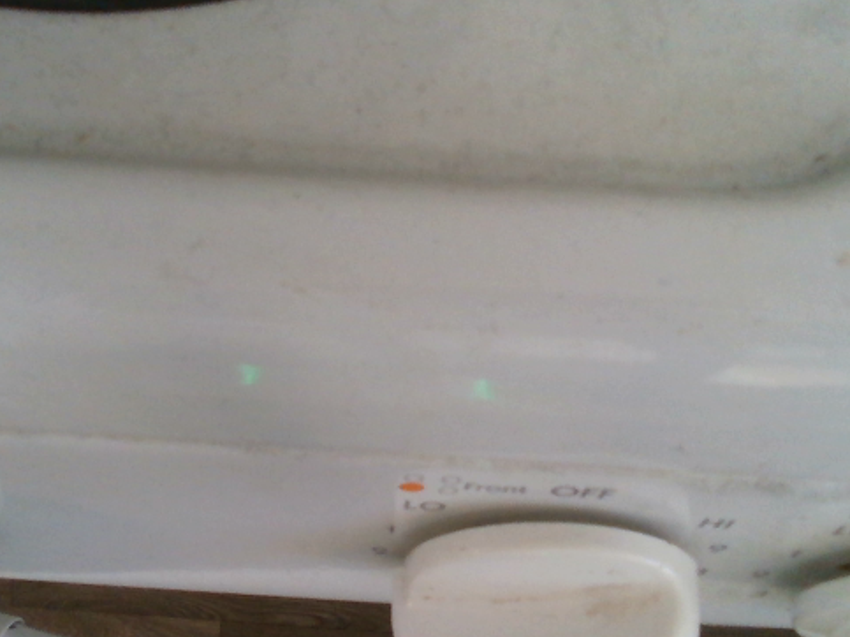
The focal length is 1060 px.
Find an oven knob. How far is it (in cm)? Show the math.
Location: (542, 615)
Edges: (393, 615), (697, 615)
Size in the image = 697 - 393 = 304 px
True size ≈ 5.0 cm
Distance from the camera = focal length × true size / size in the image = 1060 × 5.0 / 304 = 17.4 cm
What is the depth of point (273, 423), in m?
0.15
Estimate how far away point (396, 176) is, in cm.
13.7
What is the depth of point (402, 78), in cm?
14.0
